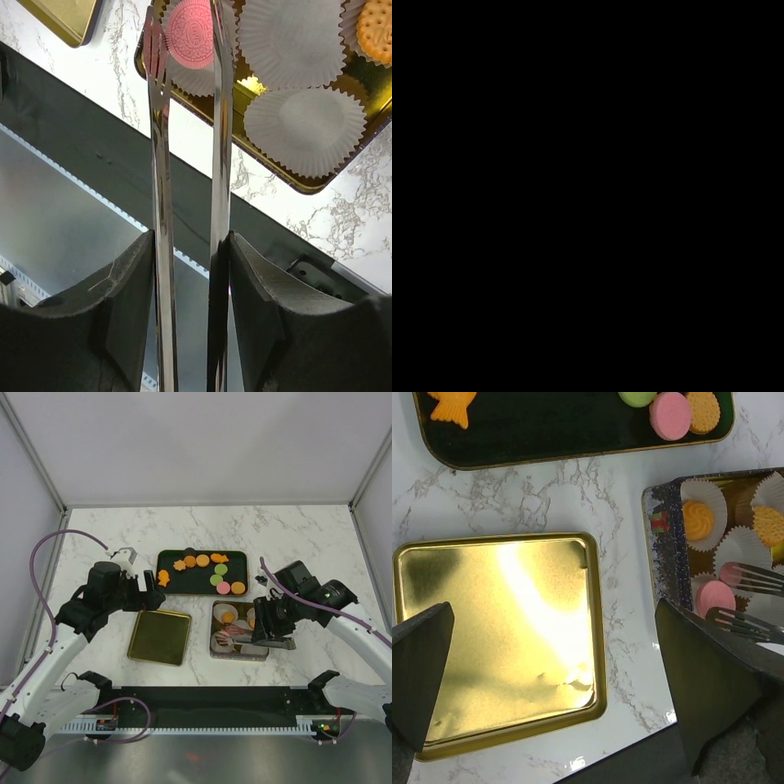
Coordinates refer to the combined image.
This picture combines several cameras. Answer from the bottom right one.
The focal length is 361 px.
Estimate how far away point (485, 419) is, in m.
0.301
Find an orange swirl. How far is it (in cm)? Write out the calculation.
Position in the image: (698, 519)
Edges: (697, 501), (701, 539)
Apparent size = √((701 - 697)² + (539 - 501)²) = 38 px
True size ≈ 3.8 cm
Depth = focal length × true size / apparent size = 361 × 3.8 / 38 = 36.1 cm
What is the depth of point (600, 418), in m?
0.339
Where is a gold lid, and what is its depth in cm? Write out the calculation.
Position in the image: (497, 629)
Edges: (491, 536), (512, 740)
Apparent size = √((512 - 491)² + (740 - 536)²) = 205 px
True size ≈ 17.6 cm
Depth = focal length × true size / apparent size = 361 × 17.6 / 205 = 31.0 cm
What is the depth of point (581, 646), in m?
0.339
